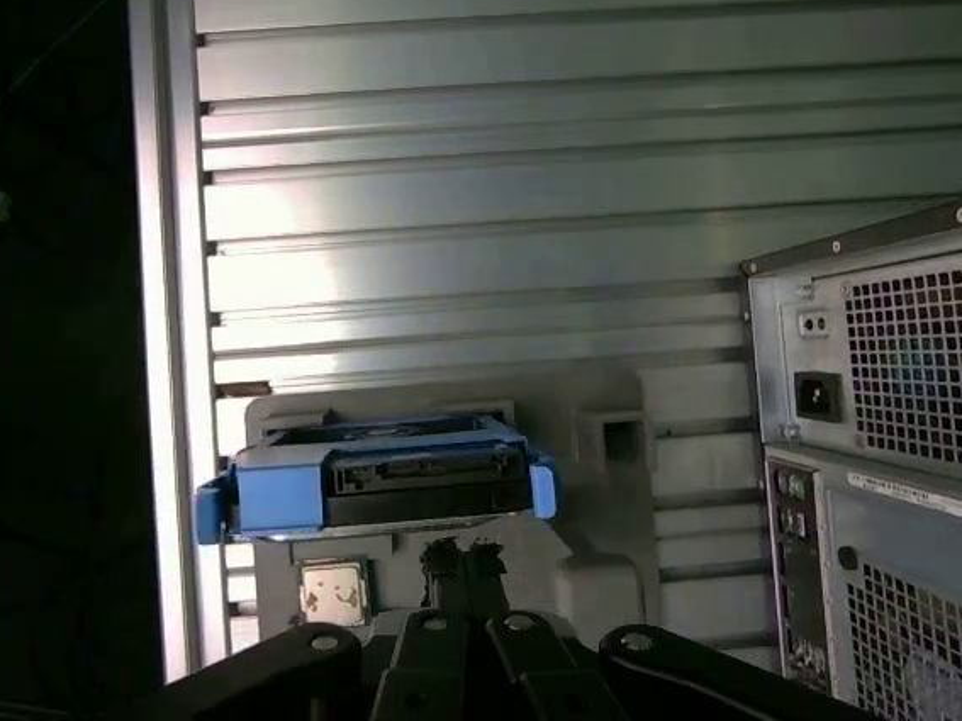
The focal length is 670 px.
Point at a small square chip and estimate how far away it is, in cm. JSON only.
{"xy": [331, 591], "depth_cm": 34.5}
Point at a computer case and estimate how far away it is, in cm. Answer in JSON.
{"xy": [878, 587], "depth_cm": 28.0}
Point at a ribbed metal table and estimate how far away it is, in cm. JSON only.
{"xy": [555, 162], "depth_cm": 37.9}
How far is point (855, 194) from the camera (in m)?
0.382
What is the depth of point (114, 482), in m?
1.163
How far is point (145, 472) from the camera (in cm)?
116.5
